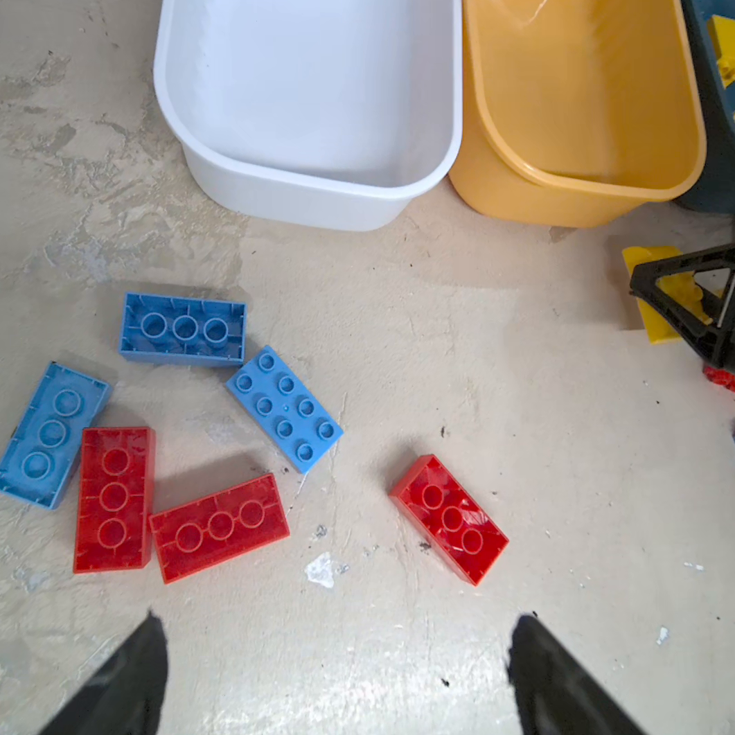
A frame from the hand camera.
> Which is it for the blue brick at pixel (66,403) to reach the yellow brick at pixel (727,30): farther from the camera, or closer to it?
farther
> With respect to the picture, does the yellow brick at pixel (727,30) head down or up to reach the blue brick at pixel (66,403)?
down
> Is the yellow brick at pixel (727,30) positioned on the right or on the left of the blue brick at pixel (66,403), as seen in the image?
right
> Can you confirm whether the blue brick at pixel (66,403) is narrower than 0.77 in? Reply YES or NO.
NO
